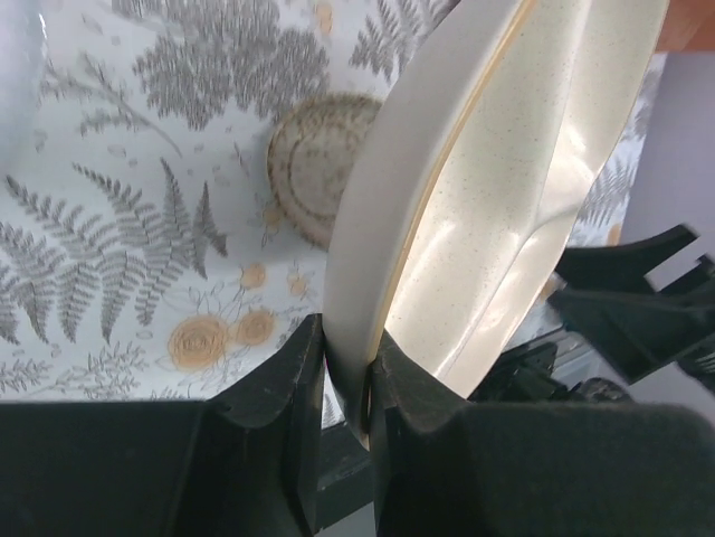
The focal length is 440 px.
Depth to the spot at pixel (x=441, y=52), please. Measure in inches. 3.8
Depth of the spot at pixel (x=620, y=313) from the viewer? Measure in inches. 11.9
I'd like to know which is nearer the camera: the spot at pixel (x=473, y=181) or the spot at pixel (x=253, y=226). spot at pixel (x=473, y=181)
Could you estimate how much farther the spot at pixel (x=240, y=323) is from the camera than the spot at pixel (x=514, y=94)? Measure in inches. 5.3
